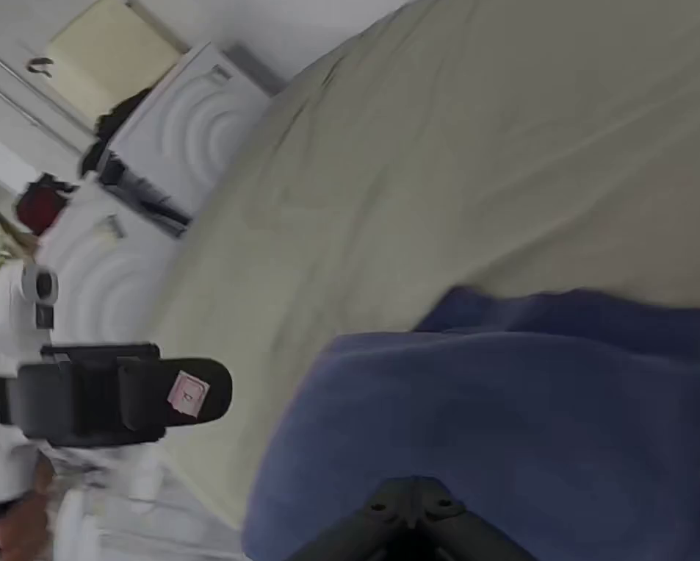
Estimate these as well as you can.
Operator: The surface at (277, 414) and the surface at (462, 270): which is further from the camera?
a: the surface at (277, 414)
b: the surface at (462, 270)
Robot: a
Operator: Between the surface at (272, 231) and the surface at (249, 412), which is nearer the lens?
a: the surface at (272, 231)
b: the surface at (249, 412)
Robot: b
Operator: Quick one: how much further out is the surface at (58, 160) than the surface at (628, 209)?
a: 295 cm
b: 149 cm
Robot: b
Operator: I want to know how far the surface at (474, 23) is from the camera.
a: 127 cm
b: 33 cm
c: 81 cm
d: 52 cm
Robot: d
